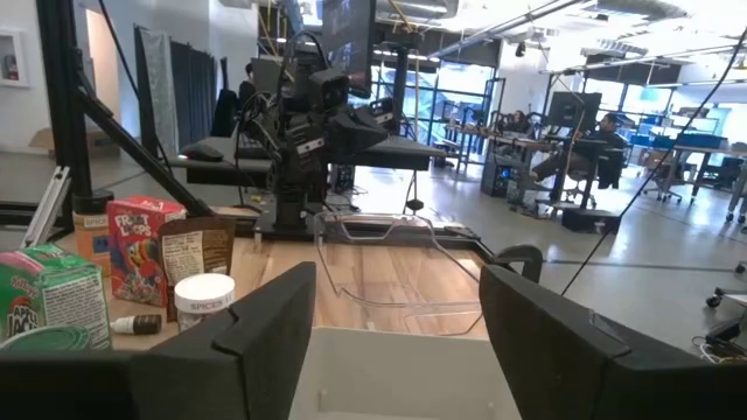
1. Tell me the end-effector-frame translation to the green box at (50, 280). Reply in plain English.
From the current fingertip position, the green box at (50, 280) is reached by moving 23.2 centimetres to the left, 8.0 centimetres down and 13.0 centimetres forward.
2. The white-lidded jar at (203, 292) sits on which side of the fingers, left or right? Reply in plain English.
Relative to my fingers, the white-lidded jar at (203, 292) is on my left.
3. Which way should the end effector shift to line up with the red box at (138, 214), left or right? Reply in plain English.
Aligning the TCP with the red box at (138, 214) requires a shift to the left.
